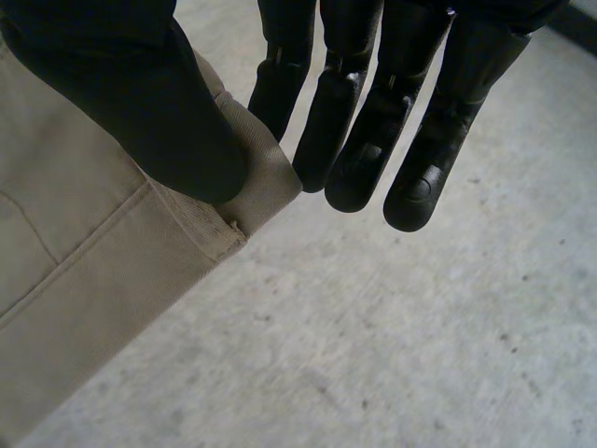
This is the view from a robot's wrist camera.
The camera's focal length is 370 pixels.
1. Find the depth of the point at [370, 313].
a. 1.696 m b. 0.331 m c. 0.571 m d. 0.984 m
c.
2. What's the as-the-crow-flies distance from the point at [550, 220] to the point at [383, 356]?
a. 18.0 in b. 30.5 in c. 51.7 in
a.
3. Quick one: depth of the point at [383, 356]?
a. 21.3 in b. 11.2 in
a.
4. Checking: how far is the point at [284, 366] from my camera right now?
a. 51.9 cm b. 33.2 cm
a.
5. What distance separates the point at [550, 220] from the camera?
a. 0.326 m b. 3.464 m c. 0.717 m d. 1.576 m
c.
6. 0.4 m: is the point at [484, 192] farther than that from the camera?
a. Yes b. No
a.
